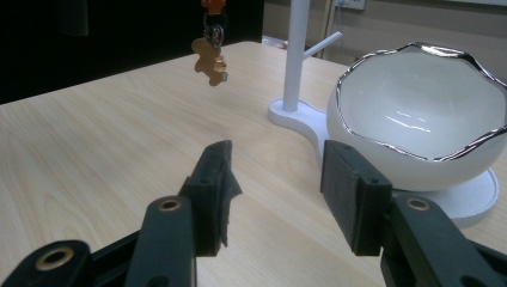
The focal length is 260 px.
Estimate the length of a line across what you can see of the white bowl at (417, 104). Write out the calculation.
Physical size ≈ 13.2 cm
Opposite edges: (356, 62), (489, 165)
Size in the image = √((489 − 356)² + (165 − 62)²) = 168 px
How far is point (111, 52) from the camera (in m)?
0.64
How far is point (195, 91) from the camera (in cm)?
42.0
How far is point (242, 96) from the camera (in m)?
0.41
